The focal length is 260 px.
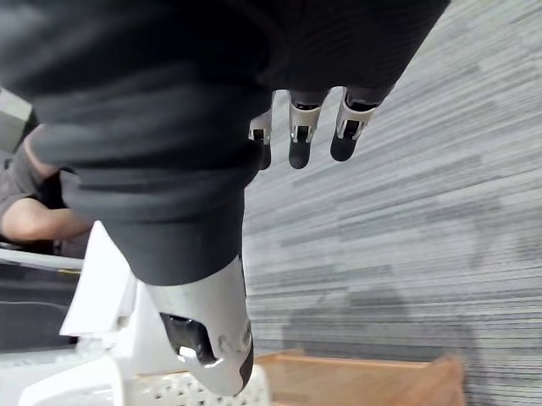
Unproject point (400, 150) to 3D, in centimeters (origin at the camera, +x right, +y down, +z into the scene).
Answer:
(34.3, -15.5, 64.6)

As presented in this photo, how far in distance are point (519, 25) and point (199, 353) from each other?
86.8cm

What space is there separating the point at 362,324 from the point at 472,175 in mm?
406

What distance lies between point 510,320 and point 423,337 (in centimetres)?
15.0

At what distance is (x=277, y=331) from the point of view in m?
0.758

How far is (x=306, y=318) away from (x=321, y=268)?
0.142m

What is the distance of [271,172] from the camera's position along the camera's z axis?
94.2 cm

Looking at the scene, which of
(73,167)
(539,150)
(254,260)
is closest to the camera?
(73,167)

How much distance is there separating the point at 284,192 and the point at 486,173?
0.522m

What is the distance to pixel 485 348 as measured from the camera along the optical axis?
455mm

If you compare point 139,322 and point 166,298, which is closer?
point 166,298

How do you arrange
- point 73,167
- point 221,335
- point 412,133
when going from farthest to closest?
point 412,133, point 221,335, point 73,167

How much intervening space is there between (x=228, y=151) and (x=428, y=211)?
2.100ft

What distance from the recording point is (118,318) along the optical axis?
0.548m

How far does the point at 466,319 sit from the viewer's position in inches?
19.08

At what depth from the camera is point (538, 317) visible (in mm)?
420

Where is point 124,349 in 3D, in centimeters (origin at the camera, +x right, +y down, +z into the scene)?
(-29.7, 29.4, 54.2)

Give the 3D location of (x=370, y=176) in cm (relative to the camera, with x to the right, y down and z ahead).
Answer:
(28.4, -9.6, 68.4)

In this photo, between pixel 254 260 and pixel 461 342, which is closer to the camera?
pixel 461 342

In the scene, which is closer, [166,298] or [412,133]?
[166,298]

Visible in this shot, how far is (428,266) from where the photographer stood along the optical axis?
546 mm

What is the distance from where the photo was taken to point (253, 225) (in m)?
0.935

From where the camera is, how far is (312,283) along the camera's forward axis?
2.356 ft
